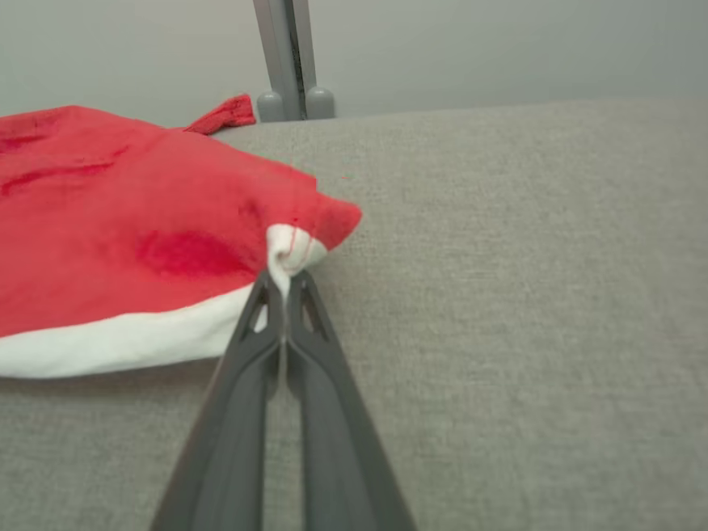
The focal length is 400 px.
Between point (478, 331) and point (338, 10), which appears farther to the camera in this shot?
point (338, 10)

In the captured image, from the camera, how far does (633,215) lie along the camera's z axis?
193 mm

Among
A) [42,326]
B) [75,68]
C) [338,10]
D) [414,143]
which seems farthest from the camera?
[75,68]

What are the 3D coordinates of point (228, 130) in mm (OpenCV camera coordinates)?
(-93, -101, 282)

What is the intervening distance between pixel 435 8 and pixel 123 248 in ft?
1.459

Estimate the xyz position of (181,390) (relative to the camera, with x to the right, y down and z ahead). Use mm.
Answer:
(-63, 46, 137)

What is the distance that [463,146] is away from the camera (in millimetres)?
238

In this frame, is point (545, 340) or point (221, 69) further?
point (221, 69)

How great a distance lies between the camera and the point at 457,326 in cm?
15.5

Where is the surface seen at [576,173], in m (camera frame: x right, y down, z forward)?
(0.111, -0.047, 0.215)

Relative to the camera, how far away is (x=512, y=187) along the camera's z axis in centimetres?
20.9

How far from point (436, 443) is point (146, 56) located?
576mm

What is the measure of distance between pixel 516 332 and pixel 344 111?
0.469 metres

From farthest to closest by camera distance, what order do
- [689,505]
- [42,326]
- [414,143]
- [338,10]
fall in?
[338,10], [414,143], [42,326], [689,505]

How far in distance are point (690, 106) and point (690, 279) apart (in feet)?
0.511

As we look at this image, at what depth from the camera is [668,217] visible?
0.627 feet

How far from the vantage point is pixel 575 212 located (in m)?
0.195

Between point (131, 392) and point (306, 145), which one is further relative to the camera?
point (306, 145)

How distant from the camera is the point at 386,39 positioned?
0.477m

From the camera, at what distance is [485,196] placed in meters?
0.204

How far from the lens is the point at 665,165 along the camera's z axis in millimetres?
218

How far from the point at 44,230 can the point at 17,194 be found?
0.048 meters
